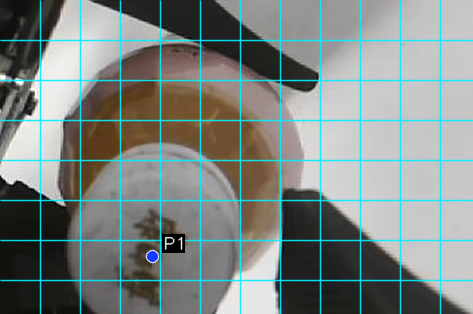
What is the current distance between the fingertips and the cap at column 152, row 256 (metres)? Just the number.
0.010
